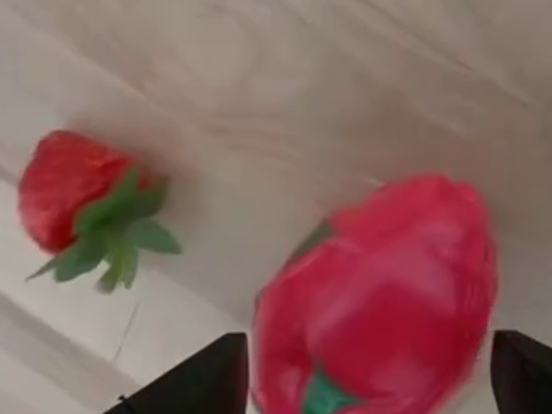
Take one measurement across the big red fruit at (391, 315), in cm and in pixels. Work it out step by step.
Real size ≈ 4.7 cm
Endpoints: (253, 315), (489, 315)
Size in the image = 489 - 253 = 236 px
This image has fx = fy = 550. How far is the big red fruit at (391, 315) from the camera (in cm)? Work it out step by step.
Distance = focal length · real size / size in the image = 550 · 4.7 / 236 = 11.0 cm
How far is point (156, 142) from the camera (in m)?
0.143
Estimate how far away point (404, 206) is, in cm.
10.7
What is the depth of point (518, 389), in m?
0.092
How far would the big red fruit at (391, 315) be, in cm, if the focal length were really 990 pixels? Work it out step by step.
Distance = focal length · real size / size in the image = 990 · 4.7 / 236 = 19.7 cm
